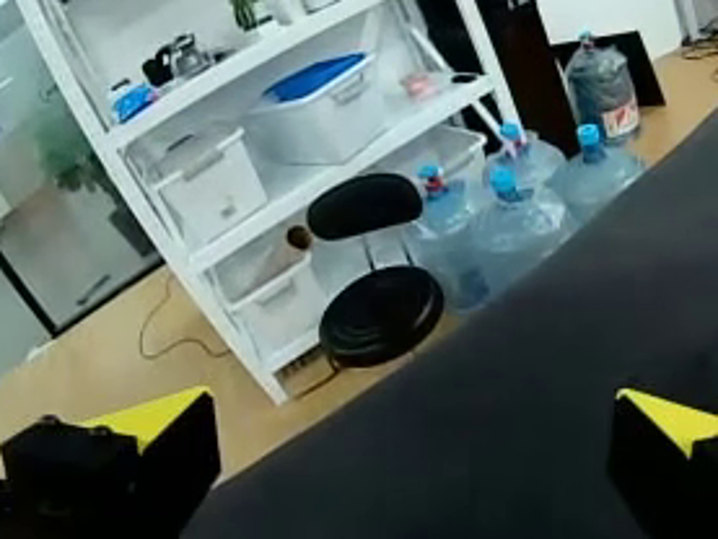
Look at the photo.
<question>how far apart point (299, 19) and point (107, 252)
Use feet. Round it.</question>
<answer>8 feet</answer>
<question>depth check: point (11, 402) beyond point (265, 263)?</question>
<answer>yes</answer>
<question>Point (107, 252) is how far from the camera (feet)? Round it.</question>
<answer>11 feet</answer>
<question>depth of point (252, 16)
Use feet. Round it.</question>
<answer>5 feet</answer>
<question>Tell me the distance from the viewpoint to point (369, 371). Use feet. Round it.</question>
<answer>6 feet</answer>
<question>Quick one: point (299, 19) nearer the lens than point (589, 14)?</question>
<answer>yes</answer>
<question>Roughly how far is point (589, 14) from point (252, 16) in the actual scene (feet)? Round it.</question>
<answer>6 feet</answer>
